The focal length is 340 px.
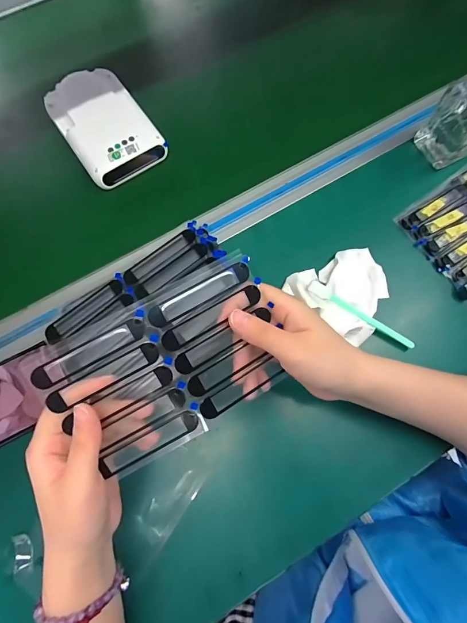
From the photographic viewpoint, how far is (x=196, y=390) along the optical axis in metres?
0.239

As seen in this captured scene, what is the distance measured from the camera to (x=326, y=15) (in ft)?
2.341

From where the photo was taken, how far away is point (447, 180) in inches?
15.73

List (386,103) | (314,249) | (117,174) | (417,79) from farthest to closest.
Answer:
1. (386,103)
2. (417,79)
3. (314,249)
4. (117,174)

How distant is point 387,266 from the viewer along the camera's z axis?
0.394 meters

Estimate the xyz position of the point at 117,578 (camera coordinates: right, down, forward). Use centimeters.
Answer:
(-8.8, 20.3, 25.5)

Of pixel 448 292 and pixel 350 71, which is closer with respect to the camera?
pixel 448 292

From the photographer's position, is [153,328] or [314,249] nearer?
[153,328]

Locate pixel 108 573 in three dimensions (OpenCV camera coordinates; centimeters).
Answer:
(-9.1, 19.1, 24.5)

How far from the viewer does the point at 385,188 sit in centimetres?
43.0

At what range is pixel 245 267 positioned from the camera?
0.249m

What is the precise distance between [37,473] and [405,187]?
47.9cm

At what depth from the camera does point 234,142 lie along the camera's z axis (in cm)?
103.8

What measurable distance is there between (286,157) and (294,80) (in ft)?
0.617

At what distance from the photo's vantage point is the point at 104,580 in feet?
0.793

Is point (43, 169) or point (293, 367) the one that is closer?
point (293, 367)

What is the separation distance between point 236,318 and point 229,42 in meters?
0.946

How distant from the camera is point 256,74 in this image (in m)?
0.888

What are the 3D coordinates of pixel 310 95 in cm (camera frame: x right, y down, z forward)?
(19.0, -53.3, 82.8)

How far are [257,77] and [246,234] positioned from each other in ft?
2.044

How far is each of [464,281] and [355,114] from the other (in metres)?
0.578

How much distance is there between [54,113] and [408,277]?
462mm

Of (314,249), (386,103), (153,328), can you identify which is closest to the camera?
(153,328)
